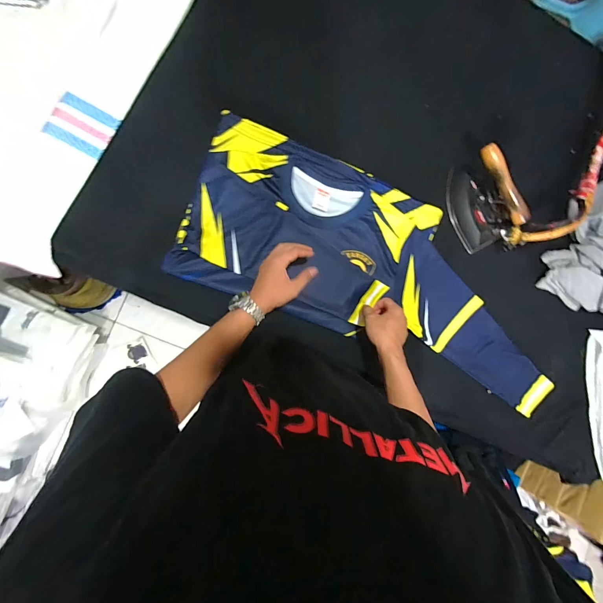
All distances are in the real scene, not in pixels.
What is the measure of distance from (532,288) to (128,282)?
0.94m

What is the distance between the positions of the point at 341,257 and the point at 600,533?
144.2 cm

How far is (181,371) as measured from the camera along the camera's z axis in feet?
1.43

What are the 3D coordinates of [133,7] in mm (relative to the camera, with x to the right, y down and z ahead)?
(-341, -599, 621)

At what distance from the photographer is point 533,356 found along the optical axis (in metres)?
0.76

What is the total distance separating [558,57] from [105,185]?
43.81 inches

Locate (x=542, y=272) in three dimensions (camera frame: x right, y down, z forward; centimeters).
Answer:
(58.8, -7.1, 74.5)

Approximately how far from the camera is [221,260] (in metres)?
0.63

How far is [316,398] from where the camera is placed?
2.204ft

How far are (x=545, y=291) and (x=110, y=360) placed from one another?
1.57 m

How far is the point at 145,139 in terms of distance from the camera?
2.095 ft

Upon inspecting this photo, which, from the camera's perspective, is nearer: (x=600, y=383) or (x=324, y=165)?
(x=324, y=165)

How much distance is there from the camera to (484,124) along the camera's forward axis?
2.306 feet

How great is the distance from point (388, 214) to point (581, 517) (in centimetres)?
143.3

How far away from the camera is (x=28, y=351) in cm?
105.8

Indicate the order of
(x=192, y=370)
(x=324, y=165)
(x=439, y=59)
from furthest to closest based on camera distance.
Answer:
(x=439, y=59) → (x=324, y=165) → (x=192, y=370)

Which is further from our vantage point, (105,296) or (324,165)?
(105,296)

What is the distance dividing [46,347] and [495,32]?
1.66 metres

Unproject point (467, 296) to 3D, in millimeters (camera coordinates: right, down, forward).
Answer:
(392, -11, 720)

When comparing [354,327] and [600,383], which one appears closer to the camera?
[354,327]

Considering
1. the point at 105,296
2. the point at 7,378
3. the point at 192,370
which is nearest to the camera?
the point at 192,370

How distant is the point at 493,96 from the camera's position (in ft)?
2.62

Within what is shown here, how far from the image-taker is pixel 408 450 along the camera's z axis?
267mm
